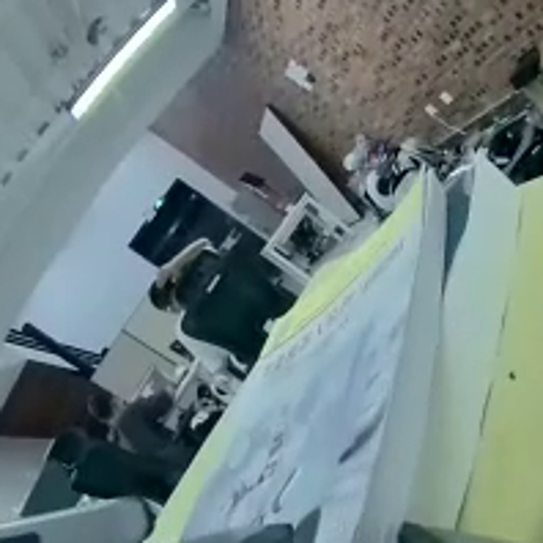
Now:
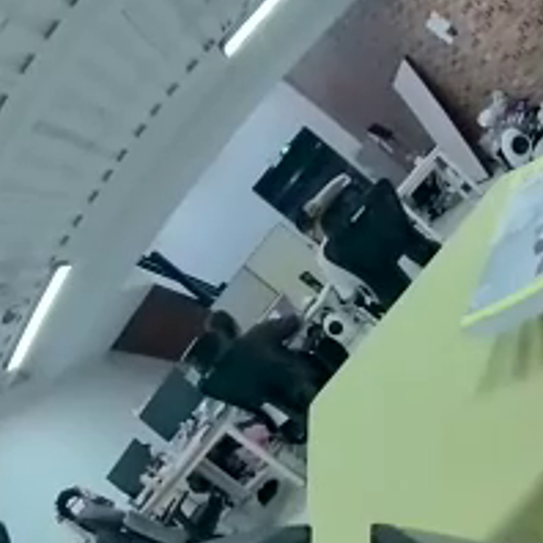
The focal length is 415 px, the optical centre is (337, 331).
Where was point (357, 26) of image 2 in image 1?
[218, 76]
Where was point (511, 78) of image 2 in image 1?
[371, 121]
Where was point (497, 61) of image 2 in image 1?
[357, 105]
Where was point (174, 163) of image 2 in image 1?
[32, 233]
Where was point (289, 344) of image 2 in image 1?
[164, 422]
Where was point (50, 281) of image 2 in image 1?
out of view
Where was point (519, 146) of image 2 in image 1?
[384, 188]
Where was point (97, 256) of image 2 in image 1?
out of view
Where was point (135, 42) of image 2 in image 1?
out of view
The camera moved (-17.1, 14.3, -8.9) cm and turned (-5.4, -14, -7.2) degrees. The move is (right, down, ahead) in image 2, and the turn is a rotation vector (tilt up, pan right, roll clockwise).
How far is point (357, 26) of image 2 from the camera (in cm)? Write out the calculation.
Same point in image 1: (218, 76)
Lens distortion: too large to triangulate
Estimated depth ≈ 439.5 cm
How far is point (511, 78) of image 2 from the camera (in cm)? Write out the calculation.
Same point in image 1: (371, 121)
Lens distortion: too large to triangulate
Estimated depth ≈ 331.8 cm
